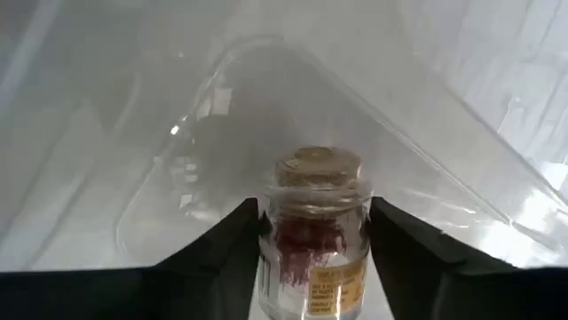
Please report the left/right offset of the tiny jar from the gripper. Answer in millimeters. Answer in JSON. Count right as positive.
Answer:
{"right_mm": -3}
